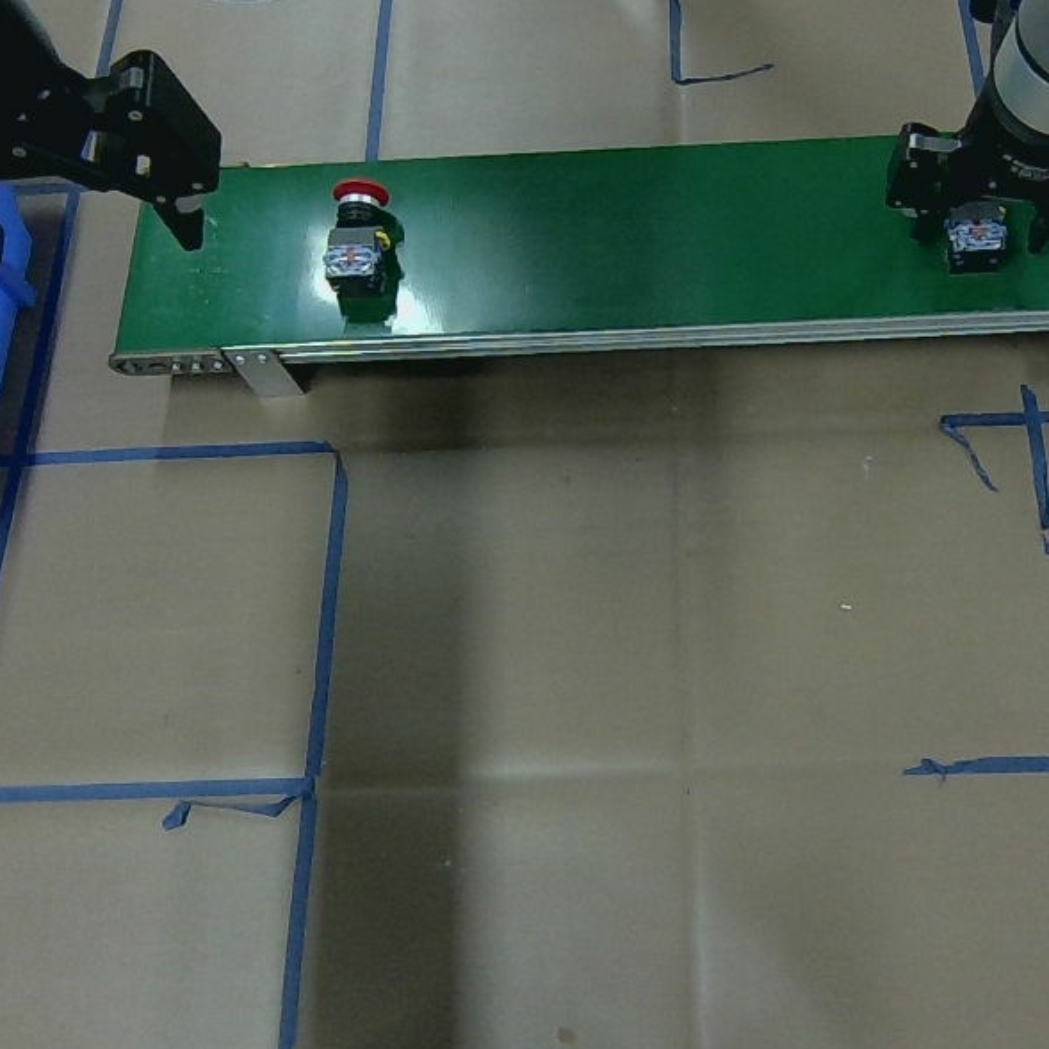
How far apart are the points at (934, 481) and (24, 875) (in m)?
0.644
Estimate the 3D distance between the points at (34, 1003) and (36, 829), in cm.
10.5
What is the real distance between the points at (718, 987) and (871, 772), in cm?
15.8
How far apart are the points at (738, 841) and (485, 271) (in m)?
0.416
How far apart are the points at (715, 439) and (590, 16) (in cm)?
40.6
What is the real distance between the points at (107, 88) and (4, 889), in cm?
55.0
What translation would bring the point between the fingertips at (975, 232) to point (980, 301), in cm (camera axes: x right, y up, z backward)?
0.0, -4.9, 1.3
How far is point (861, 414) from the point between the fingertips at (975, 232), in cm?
14.7
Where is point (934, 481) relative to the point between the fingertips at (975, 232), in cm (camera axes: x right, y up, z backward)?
-2.5, -17.0, -1.3
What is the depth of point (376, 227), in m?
0.864
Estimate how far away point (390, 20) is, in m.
1.055
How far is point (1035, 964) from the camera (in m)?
0.731
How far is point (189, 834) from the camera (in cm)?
78.5
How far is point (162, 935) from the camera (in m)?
0.766
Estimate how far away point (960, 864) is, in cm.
75.8
